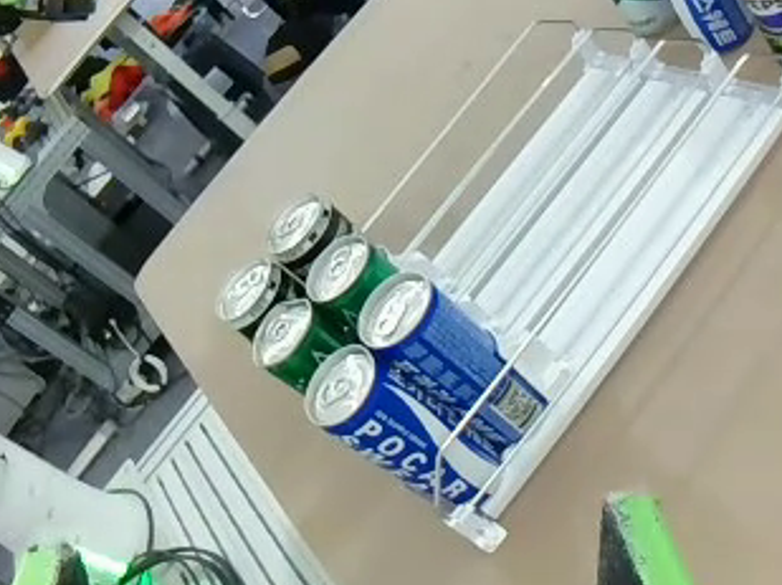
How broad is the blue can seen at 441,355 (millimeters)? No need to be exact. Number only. 56
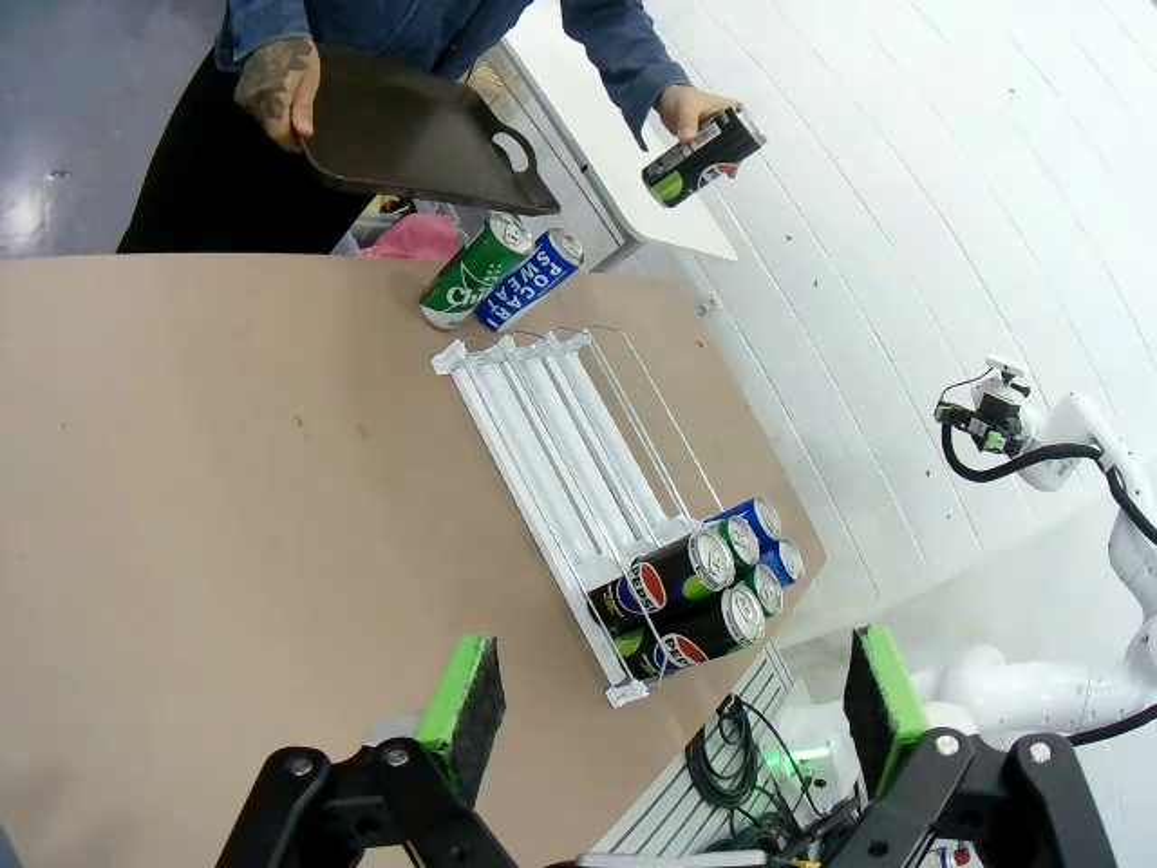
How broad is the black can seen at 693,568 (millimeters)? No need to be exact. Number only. 52
